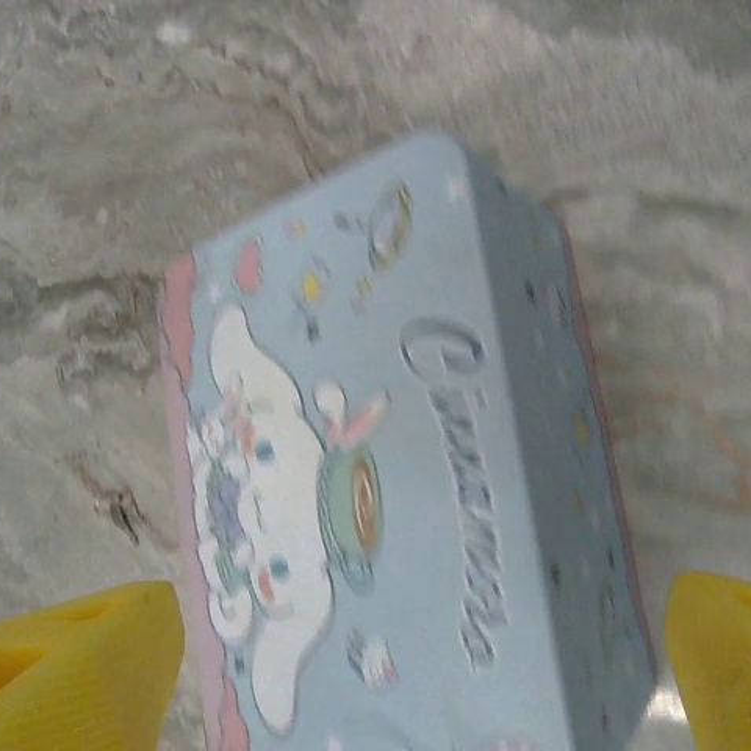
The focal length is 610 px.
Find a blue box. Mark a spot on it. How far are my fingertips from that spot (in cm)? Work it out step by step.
Where the fingertips would meet: pixel (423, 607), depth ≈ 9.3 cm
Blue box: pixel (406, 548), depth ≈ 15.3 cm
Forward = object depth - fingertip depth = 15.3 - 9.3 = 6.0 cm
Right of the fingertips ≈ -0.4 cm
Down from the fingertips ≈ 0.8 cm
Distance = √(forward² + right² + down²) = √(6.0² + (-0.4)² + 0.8²) = 6.1 cm
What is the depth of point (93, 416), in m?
0.373
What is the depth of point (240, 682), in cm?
18.8
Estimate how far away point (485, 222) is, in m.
0.151
